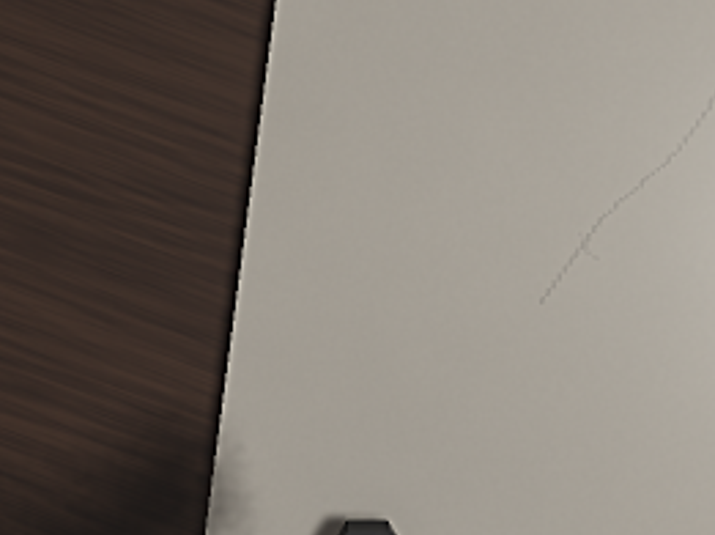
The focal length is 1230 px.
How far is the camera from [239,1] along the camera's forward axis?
0.17 metres

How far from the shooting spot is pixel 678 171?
169mm

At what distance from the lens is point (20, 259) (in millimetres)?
169

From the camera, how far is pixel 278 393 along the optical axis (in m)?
0.17

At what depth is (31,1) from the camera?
0.17 meters

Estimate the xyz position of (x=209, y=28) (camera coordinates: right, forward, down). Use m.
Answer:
(-0.020, 0.167, -0.032)

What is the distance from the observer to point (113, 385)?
0.17m

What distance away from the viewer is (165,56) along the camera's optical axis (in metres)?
0.17

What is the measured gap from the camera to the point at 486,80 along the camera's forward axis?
167 mm

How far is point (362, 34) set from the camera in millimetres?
165
